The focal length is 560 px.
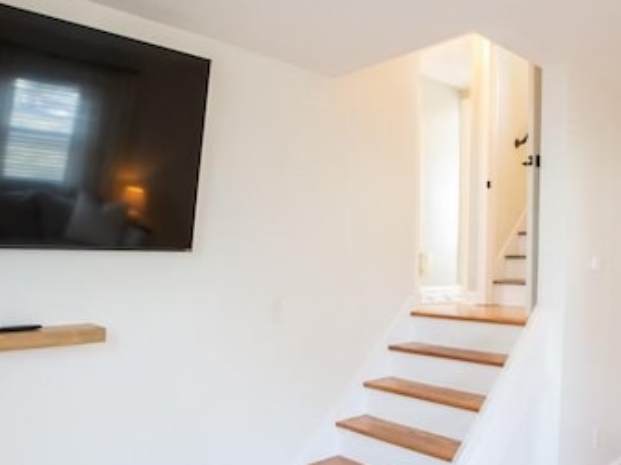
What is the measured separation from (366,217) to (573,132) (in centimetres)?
117

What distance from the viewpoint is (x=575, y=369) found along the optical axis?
3.28 m

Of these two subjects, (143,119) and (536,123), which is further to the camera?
(536,123)

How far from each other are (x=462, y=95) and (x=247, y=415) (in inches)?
149

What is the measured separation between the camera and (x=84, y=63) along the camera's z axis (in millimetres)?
1973

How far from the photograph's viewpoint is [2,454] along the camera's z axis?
6.33 ft

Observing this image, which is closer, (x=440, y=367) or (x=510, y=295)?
(x=440, y=367)

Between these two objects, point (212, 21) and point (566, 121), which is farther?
point (566, 121)

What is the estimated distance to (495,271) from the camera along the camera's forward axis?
5.05 metres

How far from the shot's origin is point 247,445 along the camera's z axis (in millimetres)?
2777

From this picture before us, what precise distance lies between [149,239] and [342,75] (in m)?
1.56

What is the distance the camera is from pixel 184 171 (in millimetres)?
2356

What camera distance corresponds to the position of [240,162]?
2.75 meters

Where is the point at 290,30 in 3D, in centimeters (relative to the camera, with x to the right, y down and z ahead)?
(-11, -89, 256)

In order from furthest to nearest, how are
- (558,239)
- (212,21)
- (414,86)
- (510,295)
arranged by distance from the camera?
1. (510,295)
2. (414,86)
3. (558,239)
4. (212,21)

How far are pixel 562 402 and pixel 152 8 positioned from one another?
2843 millimetres

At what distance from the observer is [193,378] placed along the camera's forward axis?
8.36 ft

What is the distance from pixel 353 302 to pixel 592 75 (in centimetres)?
181

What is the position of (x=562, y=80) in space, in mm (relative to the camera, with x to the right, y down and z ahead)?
(1296, -789, 3228)

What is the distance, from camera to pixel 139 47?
2.14m

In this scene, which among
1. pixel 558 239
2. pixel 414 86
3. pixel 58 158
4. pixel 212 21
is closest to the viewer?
pixel 58 158

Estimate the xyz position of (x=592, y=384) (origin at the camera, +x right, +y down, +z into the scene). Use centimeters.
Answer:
(160, 89, 346)

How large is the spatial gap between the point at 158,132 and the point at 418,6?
1.15 metres
